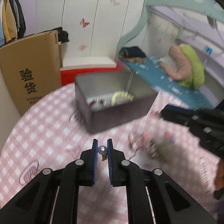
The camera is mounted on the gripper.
Who is nearer to the camera, the point at x=185, y=177 or the pearl earring near x=102, y=149? The pearl earring near x=102, y=149.
From where the camera is, is the point at x=118, y=190 the more distant one compared to the point at x=115, y=127? Nope.
I want to know how far the point at x=103, y=166 is from the camera. No need to be exact. 150 millimeters.
I'd like to know the distance between the pearl earring near x=102, y=149 and the point at x=27, y=159. No need to be exact. 136 millimeters.
Could you work out the distance between the point at x=180, y=121 and the point at x=103, y=166? No need to be exact. 127 millimeters.
Next: the point at x=31, y=48 or the point at x=180, y=121, which is closer to the camera? The point at x=180, y=121.
Estimate the camera's range to the point at x=27, y=159. No need to be exact. 125 millimeters.
